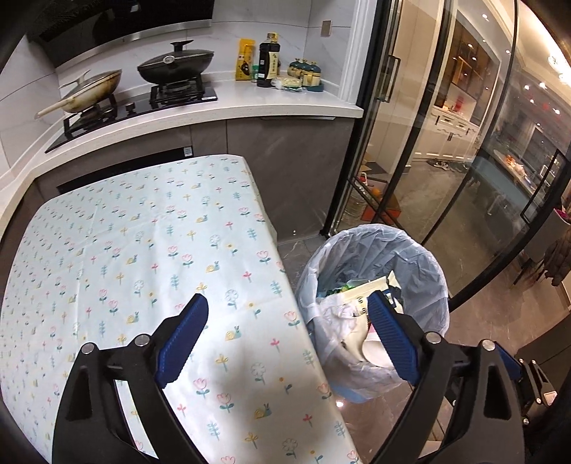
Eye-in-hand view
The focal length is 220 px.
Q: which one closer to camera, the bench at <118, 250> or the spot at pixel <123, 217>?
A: The bench at <118, 250>
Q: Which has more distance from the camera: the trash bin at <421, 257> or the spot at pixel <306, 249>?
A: The spot at pixel <306, 249>
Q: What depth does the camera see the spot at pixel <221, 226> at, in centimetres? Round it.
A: 34 centimetres
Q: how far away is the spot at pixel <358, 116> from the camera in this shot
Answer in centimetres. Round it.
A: 76 centimetres
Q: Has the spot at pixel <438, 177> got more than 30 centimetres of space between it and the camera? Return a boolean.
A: True
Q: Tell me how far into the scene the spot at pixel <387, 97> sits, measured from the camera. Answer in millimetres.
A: 703 millimetres
